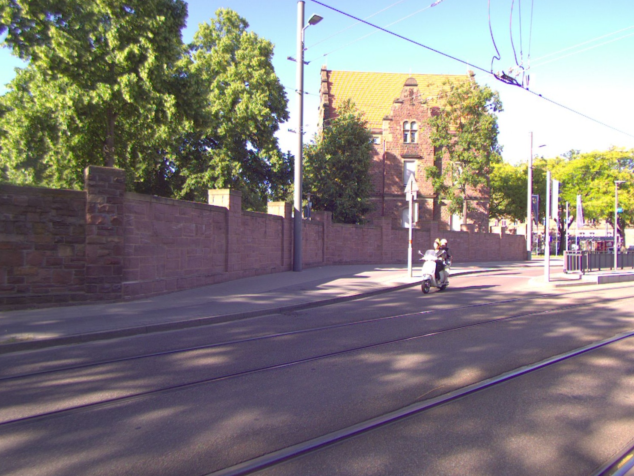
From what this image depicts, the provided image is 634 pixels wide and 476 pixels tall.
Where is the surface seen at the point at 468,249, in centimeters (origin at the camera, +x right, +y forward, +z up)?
(1100, 3110, -81)

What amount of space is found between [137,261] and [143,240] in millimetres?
496

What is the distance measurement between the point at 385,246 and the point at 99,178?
18281 mm

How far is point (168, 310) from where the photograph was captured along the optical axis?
795 cm

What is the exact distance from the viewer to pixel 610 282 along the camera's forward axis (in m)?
16.2

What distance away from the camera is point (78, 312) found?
7.44 metres

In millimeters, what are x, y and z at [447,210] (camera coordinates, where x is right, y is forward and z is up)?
(13022, 42569, 2668)

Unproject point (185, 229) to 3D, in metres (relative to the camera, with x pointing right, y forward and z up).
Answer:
(-3.48, 11.03, 0.20)

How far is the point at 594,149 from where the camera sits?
49369 mm

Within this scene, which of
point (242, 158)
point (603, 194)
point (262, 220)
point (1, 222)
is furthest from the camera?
point (603, 194)

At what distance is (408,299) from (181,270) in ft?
19.5

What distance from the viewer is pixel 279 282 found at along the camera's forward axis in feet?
40.8

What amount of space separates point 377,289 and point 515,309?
4.16 m

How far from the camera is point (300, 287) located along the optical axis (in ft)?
38.1

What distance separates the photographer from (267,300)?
939 centimetres

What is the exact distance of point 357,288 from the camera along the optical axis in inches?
471

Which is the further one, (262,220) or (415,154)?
(415,154)

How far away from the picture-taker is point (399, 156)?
4376 cm

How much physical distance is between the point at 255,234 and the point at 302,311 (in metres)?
6.24

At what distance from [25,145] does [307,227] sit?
11.3m

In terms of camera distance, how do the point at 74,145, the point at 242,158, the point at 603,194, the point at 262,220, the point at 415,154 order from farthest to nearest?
the point at 603,194 → the point at 415,154 → the point at 242,158 → the point at 74,145 → the point at 262,220

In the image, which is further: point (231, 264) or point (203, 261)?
point (231, 264)

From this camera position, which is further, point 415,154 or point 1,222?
point 415,154
